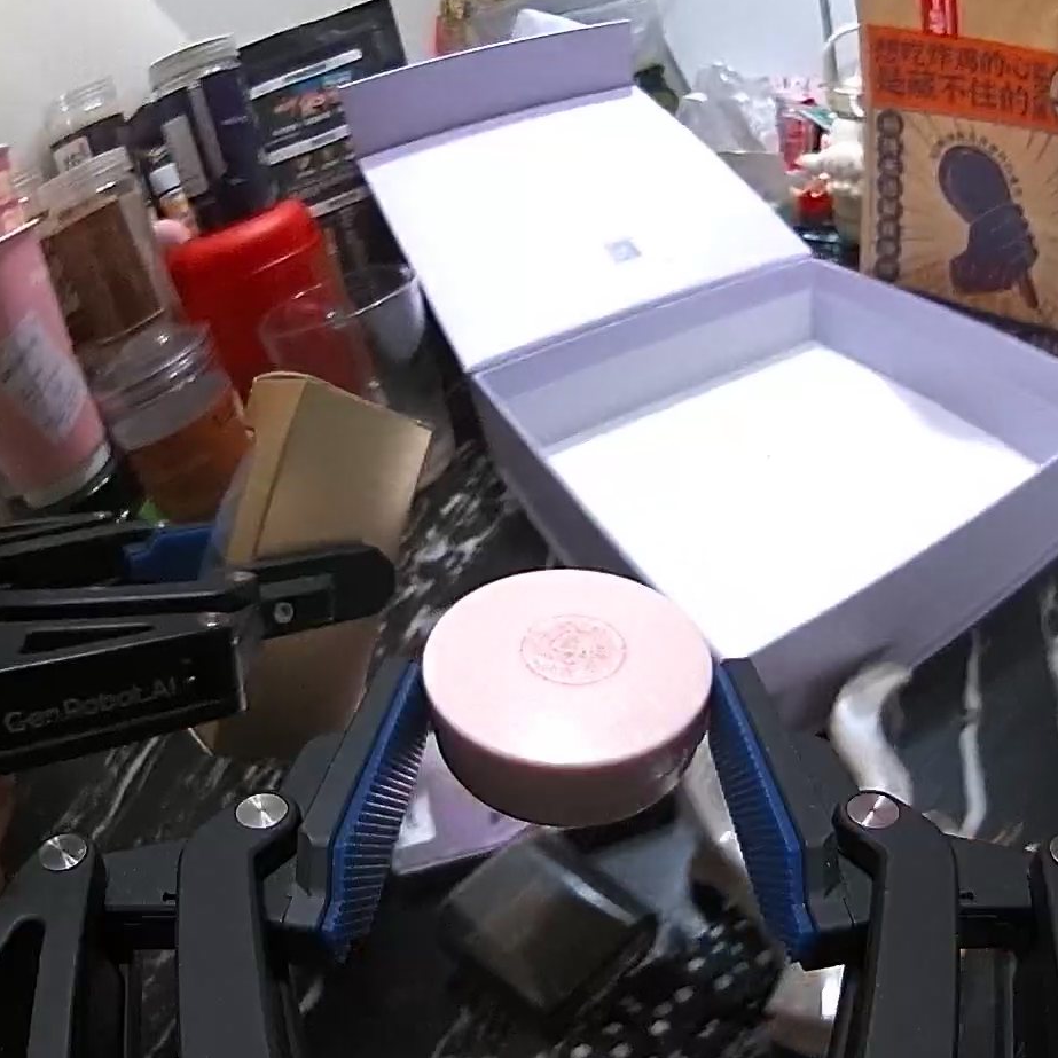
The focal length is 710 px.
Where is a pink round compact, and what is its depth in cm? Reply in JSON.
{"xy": [566, 688], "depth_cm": 11.0}
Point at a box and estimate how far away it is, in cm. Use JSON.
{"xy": [827, 461], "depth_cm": 32.4}
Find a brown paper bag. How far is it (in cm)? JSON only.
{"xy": [1005, 124], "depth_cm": 26.1}
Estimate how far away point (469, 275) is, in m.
0.379
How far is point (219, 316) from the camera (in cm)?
36.8
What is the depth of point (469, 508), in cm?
35.7
